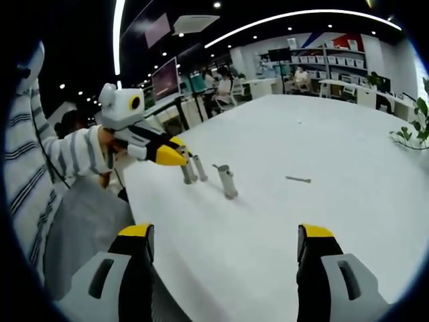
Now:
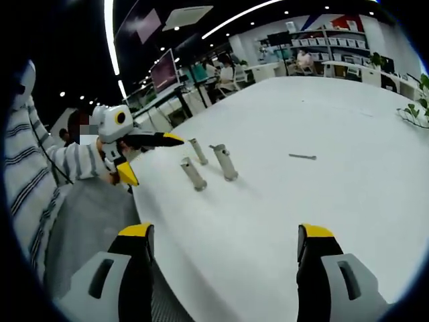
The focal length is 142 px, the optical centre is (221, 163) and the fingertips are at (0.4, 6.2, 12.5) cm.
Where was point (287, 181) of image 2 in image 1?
[283, 202]
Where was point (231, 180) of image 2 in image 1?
[231, 198]
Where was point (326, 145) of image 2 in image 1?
[320, 169]
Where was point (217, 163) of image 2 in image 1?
[219, 181]
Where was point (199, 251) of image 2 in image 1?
[199, 261]
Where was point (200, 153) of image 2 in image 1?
[200, 169]
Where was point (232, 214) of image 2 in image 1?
[232, 230]
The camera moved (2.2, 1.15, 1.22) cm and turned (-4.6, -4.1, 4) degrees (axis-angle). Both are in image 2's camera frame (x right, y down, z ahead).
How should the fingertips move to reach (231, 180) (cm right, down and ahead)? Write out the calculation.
Match in image 1: (231, 198)
Lens distortion: small
Corrected for the turn = (231, 198) rotated by (4.6, 4.1, -4) degrees = (243, 185)
Disparity in x = 243 - 231 = 12 px
Pixels from centre = 243 - 221 = 22 px
Depth = (focal length · move right - pixels from centre · move ahead) / disparity = (142 · 2.2 - 22 · 1.22) / 12 = (312.4 - 26.84) / 12 = 285.56 / 12 = 23.8 cm
Right of the camera = (x - centre x) · depth / focal length = (231 - 221) · 23.8 / 142 = 1.7 cm
Down from the camera = (y - centre y) · depth / focal length = (180 - 163) · 23.8 / 142 = 2.8 cm
From the fingertips = (right, down, depth) - fingertips = (1.7, 2.8, 23.8) - (0.4, 6.2, 12.5) = (1.3, -3.4, 11.3) cm
If I closed now, would that point be between the fingertips? no
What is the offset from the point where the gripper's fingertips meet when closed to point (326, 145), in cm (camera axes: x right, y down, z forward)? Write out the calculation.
Match in image 1: (320, 169)
Lens distortion: too large to triangulate
Depth by eye ≈ 21.8 cm
Right of the camera ≈ 20.1 cm
Down from the camera ≈ -3.4 cm
From the fingertips = (right, down, depth) - fingertips = (20.1, -3.4, 21.8) - (0.4, 6.2, 12.5) = (19.7, -9.6, 9.3) cm
If I closed now, would that point be between the fingertips? no
